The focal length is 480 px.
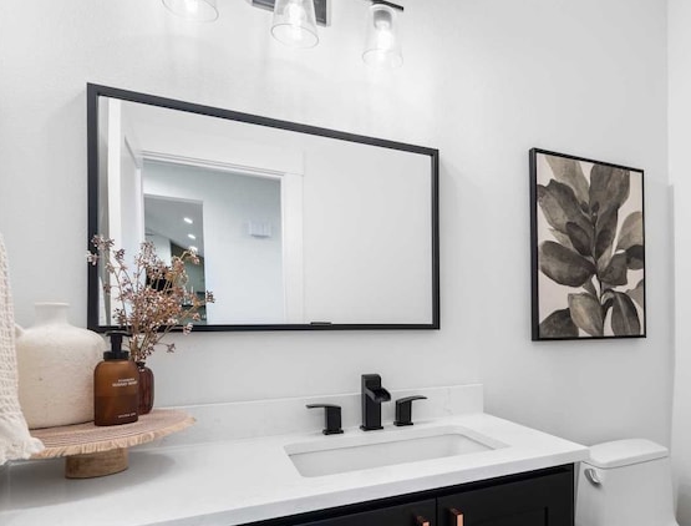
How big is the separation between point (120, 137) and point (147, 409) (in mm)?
704

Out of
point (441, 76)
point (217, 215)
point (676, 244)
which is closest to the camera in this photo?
point (217, 215)

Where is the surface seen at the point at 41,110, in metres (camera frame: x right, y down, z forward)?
(-0.76, -0.38, 1.22)

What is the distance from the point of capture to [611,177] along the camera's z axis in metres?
2.05

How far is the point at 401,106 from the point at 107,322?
3.72 ft

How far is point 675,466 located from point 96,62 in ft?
9.05

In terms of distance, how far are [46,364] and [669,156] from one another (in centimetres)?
257

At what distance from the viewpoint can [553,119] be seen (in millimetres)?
1950

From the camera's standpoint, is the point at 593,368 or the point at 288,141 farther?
the point at 593,368

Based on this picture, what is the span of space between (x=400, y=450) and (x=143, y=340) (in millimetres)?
803

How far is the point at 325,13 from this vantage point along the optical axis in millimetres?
1537

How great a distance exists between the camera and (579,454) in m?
1.24

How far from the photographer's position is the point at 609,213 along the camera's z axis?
6.70 ft

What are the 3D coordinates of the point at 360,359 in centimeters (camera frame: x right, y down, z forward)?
(5, 31, 155)

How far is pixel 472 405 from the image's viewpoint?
5.54 ft

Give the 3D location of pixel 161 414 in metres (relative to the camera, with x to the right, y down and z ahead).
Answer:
(-0.44, 0.36, 1.17)

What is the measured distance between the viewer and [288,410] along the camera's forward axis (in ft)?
4.67

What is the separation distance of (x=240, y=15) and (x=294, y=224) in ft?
2.12

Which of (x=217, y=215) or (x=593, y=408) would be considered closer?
(x=217, y=215)

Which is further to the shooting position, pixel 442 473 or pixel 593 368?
pixel 593 368

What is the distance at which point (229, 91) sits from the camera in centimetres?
142

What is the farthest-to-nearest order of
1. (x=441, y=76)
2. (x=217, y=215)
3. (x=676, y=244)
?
(x=676, y=244)
(x=441, y=76)
(x=217, y=215)

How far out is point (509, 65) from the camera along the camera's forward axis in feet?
6.10
